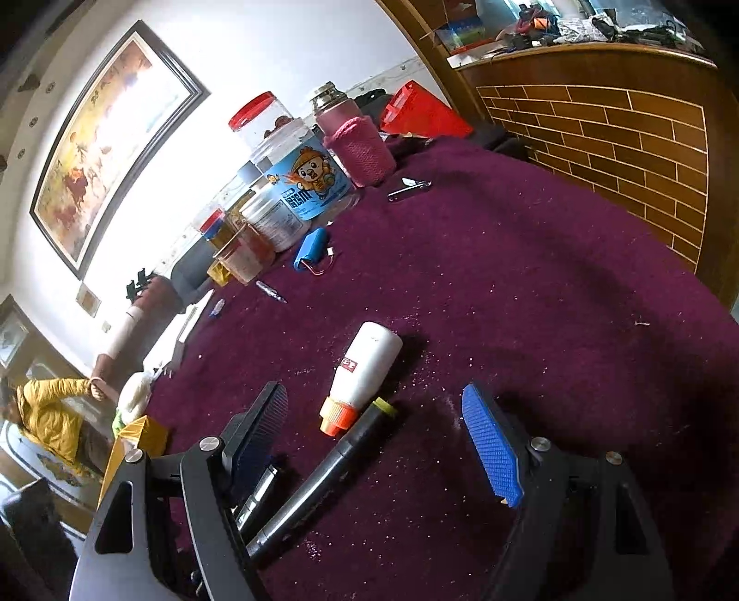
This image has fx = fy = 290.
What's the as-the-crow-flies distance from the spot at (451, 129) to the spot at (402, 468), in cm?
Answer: 112.9
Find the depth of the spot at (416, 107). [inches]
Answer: 33.5
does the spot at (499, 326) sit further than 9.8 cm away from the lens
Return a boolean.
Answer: true
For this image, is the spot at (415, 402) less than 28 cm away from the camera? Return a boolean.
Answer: true
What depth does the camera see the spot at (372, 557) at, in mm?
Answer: 99
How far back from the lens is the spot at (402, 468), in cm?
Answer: 12.7
